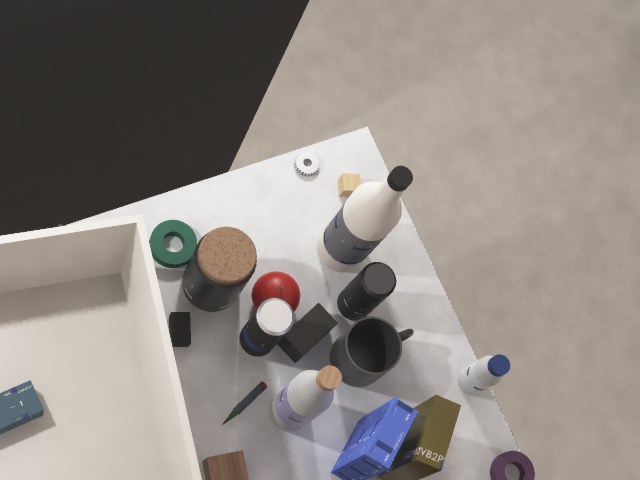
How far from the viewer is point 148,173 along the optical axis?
7.939 ft

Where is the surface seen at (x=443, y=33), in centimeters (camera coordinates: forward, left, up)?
(310.0, -32.9, 55.0)

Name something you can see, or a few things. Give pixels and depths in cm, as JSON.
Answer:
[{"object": "jar", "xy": [219, 269], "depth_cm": 157.5}, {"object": "bottle", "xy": [304, 398], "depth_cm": 153.2}]

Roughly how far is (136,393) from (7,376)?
178 mm

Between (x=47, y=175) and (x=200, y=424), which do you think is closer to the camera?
(x=200, y=424)

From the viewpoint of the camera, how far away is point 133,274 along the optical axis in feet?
5.187

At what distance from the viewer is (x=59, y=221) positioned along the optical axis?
8.095 ft

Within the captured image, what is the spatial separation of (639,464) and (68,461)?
66.91 inches

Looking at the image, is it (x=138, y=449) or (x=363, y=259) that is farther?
(x=363, y=259)

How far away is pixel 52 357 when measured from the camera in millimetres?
1624

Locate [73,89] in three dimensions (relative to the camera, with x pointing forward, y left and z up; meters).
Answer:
(1.879, 0.398, 0.243)

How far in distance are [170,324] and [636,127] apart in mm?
1884

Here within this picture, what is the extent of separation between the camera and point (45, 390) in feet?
5.272

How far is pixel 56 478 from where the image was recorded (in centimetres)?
157.3

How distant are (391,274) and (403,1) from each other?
5.278 feet

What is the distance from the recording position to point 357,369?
1.647m

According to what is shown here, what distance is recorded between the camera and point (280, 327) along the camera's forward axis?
1583 millimetres

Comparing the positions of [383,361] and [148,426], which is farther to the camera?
[383,361]
